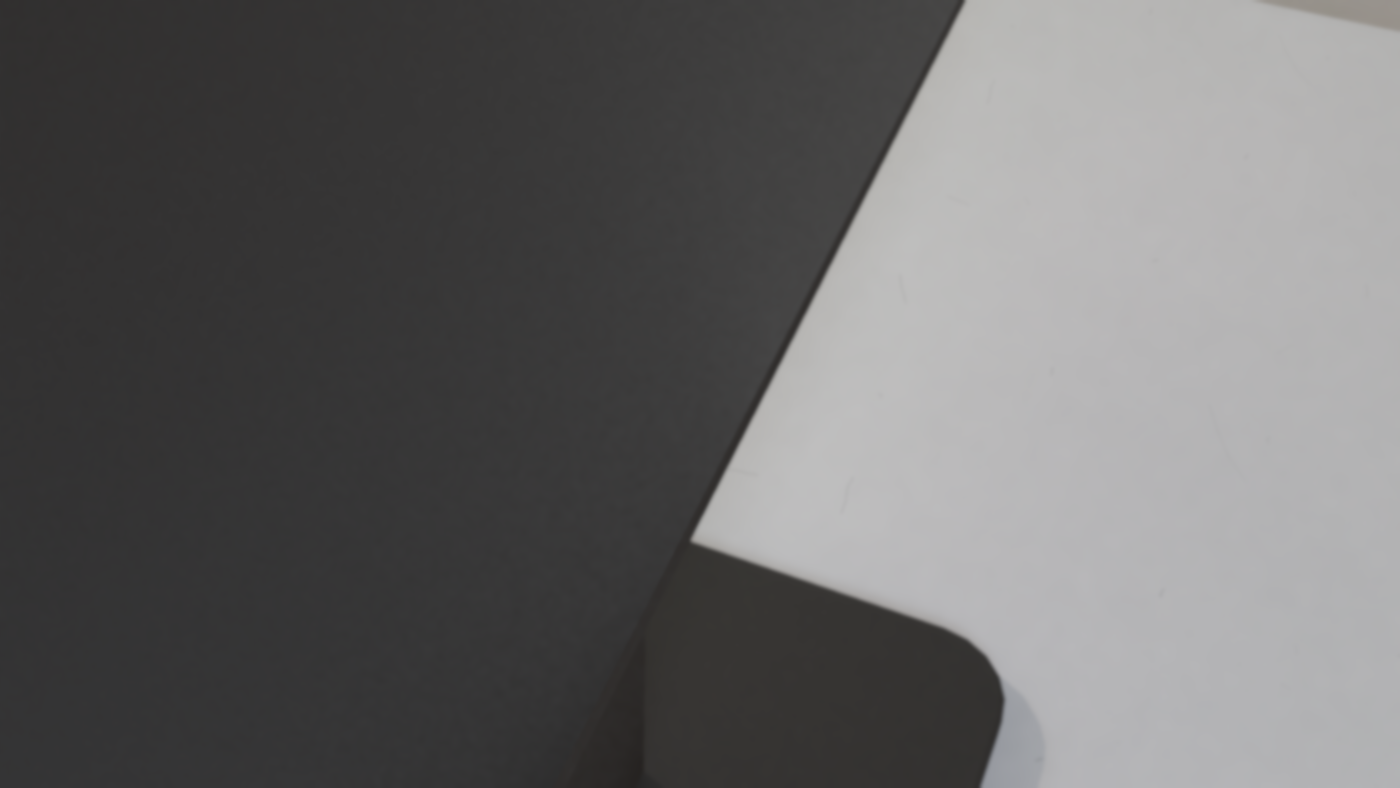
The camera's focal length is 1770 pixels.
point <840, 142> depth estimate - 44.9 centimetres.
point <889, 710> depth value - 52.2 centimetres.
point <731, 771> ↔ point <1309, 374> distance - 26.8 centimetres.
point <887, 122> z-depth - 50.3 centimetres.
